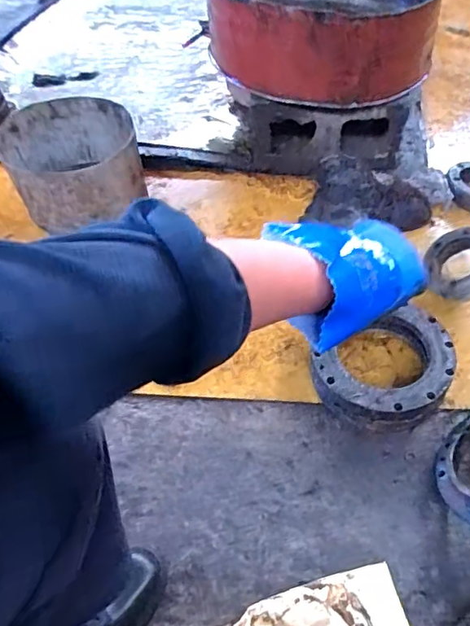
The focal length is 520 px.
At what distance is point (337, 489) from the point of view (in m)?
0.759

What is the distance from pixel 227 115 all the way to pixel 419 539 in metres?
1.029

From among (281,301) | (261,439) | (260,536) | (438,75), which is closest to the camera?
(281,301)

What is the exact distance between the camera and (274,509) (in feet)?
2.478

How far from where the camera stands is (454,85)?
4.503ft

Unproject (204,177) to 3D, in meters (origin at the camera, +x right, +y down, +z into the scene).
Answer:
(-0.052, -0.307, 1.218)

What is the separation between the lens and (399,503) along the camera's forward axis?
731 millimetres

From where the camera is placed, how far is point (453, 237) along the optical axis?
0.951 m

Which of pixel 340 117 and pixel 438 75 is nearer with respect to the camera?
pixel 340 117

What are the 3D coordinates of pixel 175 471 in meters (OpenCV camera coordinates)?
(-0.078, 0.236, 0.808)

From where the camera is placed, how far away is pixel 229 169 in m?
1.212

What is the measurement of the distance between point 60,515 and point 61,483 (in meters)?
0.025

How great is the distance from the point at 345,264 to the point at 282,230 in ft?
0.200

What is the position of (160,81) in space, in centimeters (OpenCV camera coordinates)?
(-17.5, -60.9, 143.9)

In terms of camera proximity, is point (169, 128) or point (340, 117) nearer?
point (340, 117)

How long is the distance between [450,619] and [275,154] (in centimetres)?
93.4

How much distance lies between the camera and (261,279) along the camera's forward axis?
0.374 m

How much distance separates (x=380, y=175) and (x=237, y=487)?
2.391ft

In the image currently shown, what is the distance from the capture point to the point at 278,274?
0.380 m

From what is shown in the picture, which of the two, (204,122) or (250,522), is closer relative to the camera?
(250,522)

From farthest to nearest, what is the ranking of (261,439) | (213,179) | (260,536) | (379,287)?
(213,179)
(261,439)
(260,536)
(379,287)

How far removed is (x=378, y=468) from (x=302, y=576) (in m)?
0.186

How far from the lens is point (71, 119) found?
3.825 feet
